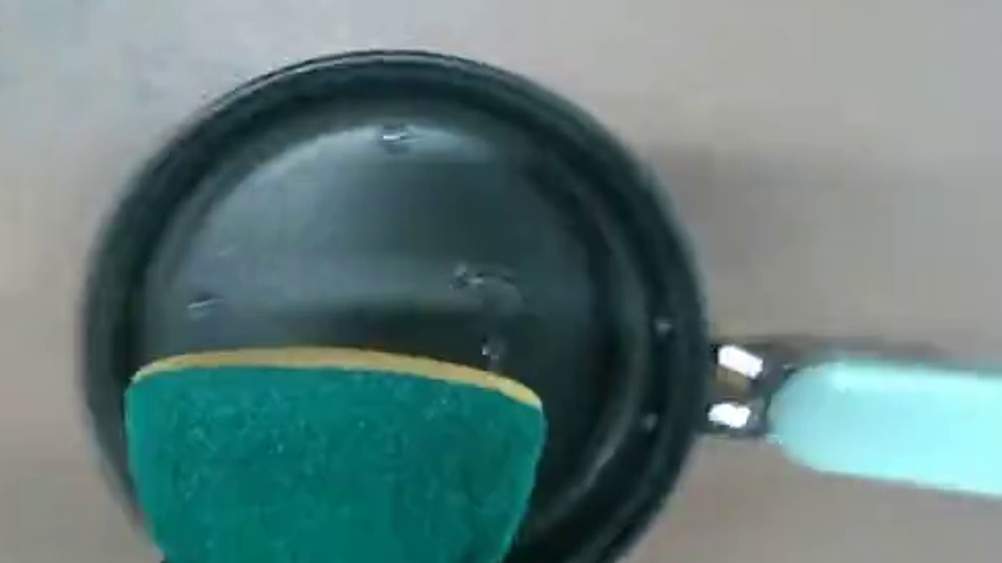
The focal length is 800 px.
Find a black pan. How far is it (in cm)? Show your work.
Location: (405, 221)
Edges: (106, 224), (704, 393)
Apparent size = √((704 − 106)² + (393 − 224)²) = 621 px
Real size ≈ 15.9 cm
Distance from the camera = focal length × real size / apparent size = 800 × 15.9 / 621 = 20.5 cm
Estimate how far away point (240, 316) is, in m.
0.232
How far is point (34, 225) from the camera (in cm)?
23.1
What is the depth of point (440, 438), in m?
0.121
